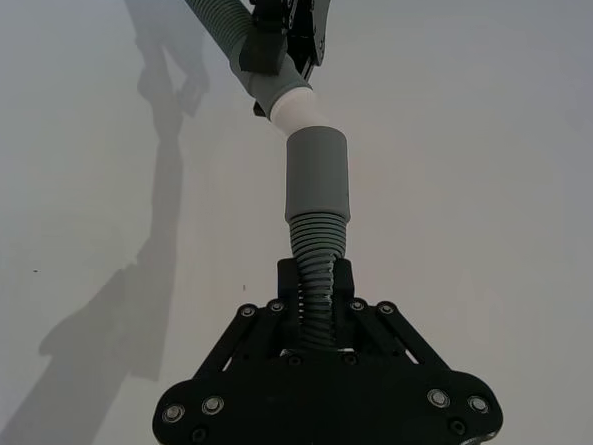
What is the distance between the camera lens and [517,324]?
1.387 ft

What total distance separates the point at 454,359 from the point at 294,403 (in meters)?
0.378

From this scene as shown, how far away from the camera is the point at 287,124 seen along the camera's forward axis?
0.179 meters

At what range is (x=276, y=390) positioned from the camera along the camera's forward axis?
4.34 inches

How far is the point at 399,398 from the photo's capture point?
0.109m

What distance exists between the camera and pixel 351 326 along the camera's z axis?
0.149 m

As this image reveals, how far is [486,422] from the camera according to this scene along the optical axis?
10.4 centimetres

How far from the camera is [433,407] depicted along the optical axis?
4.21 inches

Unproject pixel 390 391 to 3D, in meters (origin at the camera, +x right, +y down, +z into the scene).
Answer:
(0.027, 0.048, 0.111)

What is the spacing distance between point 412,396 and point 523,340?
0.383m

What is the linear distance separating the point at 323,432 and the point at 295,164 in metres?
0.112

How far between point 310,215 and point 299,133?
0.039m

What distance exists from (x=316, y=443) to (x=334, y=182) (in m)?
0.106

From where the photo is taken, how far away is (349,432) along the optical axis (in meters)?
0.101

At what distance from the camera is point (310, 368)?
118mm

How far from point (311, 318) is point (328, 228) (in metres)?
0.038

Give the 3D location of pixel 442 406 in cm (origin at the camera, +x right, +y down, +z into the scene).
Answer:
(4.0, 5.1, 10.7)

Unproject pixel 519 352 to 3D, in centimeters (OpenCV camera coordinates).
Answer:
(24.0, 14.0, 41.8)
